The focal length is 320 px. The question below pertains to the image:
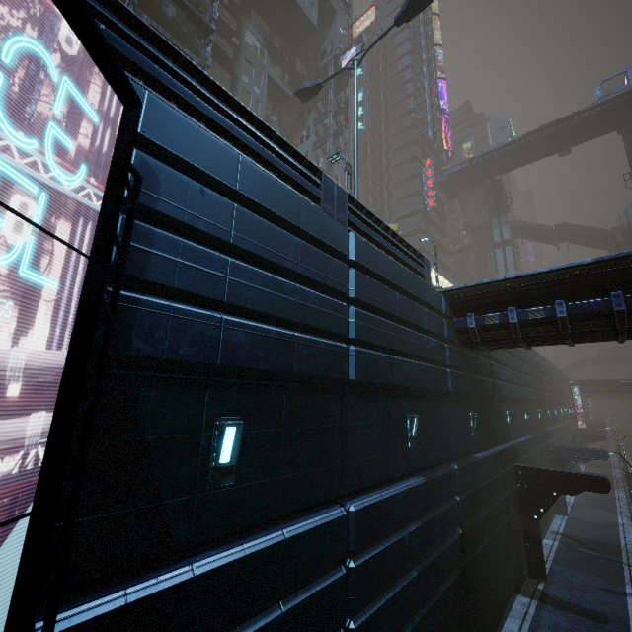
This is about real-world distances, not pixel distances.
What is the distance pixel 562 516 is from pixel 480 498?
1877 cm

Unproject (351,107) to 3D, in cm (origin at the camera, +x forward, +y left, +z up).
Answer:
(5553, -616, 3670)

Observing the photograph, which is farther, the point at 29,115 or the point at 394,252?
the point at 394,252

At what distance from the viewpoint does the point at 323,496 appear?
5.89 m

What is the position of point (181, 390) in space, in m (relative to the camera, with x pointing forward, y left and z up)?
(4.19, 1.79, -0.99)

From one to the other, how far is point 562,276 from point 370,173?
145 ft

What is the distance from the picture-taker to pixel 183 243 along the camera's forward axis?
4.29 meters

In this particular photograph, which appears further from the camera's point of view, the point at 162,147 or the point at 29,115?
the point at 162,147

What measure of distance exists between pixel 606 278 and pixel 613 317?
1.19m

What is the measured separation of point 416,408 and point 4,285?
9.16 meters

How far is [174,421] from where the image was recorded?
4.07 meters

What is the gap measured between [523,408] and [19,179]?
26.3 metres

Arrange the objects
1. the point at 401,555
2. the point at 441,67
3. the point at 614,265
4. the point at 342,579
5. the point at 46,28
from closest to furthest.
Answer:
1. the point at 46,28
2. the point at 342,579
3. the point at 401,555
4. the point at 614,265
5. the point at 441,67

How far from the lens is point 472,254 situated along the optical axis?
6234 cm

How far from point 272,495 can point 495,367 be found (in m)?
15.1

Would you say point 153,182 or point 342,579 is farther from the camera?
point 342,579

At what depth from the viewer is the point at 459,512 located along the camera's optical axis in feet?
33.4

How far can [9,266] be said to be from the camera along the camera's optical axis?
2.95 meters

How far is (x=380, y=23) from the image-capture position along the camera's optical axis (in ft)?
182

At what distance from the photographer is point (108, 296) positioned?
352 centimetres

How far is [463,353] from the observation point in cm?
1277

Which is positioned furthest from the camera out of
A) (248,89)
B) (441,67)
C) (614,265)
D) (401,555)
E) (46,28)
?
(441,67)

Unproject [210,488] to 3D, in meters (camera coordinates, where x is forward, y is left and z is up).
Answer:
(4.30, 1.43, -2.34)
